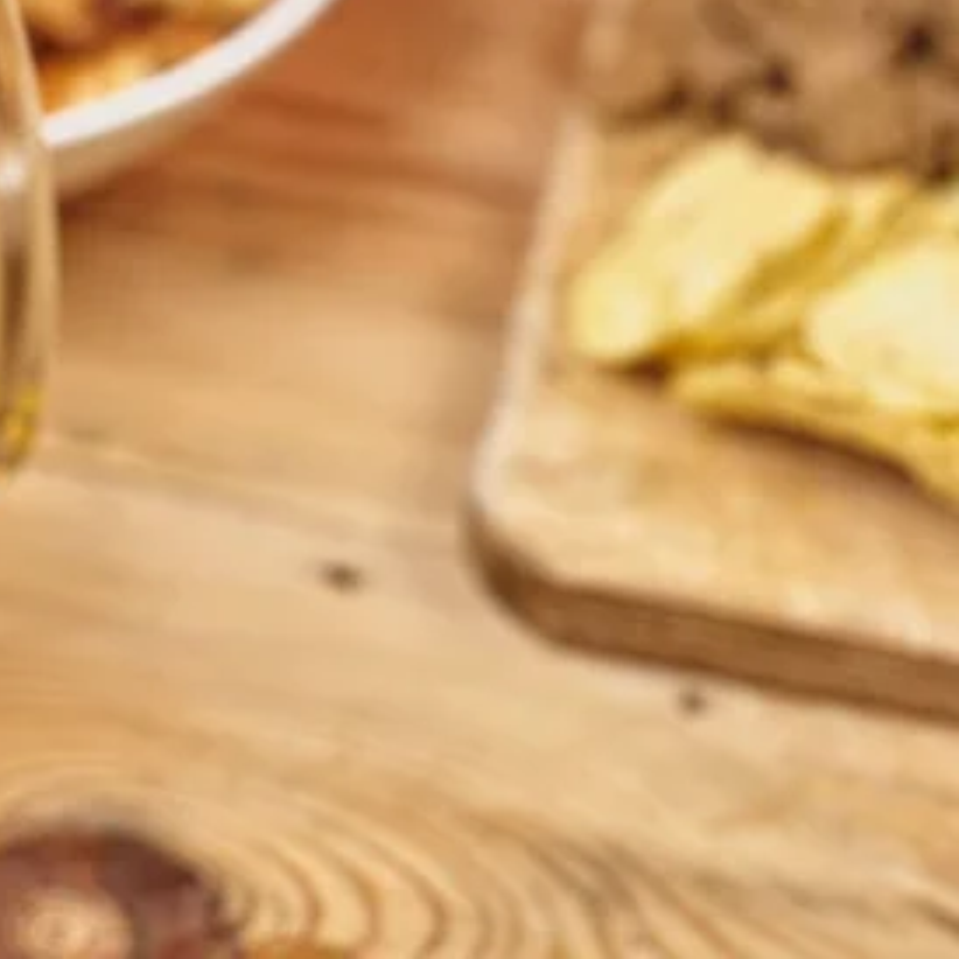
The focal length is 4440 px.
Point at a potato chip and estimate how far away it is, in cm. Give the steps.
Location: (698, 250)
Edges: (572, 341), (810, 169)
Apparent size = sqrt((810 - 572)^2 + (341 - 169)^2) = 294 px
Actual size ≈ 4.2 cm
Depth = focal length * actual size / apparent size = 4440 * 4.2 / 294 = 63.4 cm
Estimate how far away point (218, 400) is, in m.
0.65
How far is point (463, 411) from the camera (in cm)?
65.0
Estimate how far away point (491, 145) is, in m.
0.71
